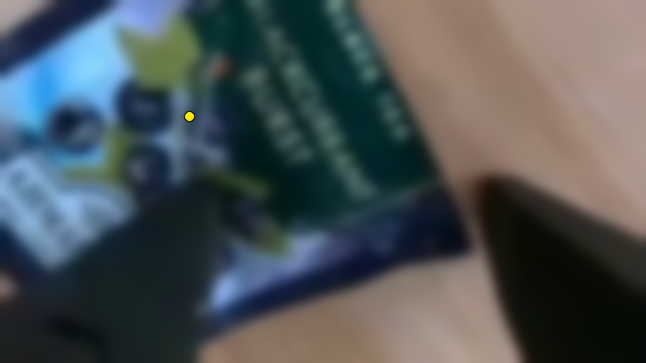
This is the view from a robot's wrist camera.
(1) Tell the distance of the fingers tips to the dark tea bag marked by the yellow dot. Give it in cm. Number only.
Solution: 3.2
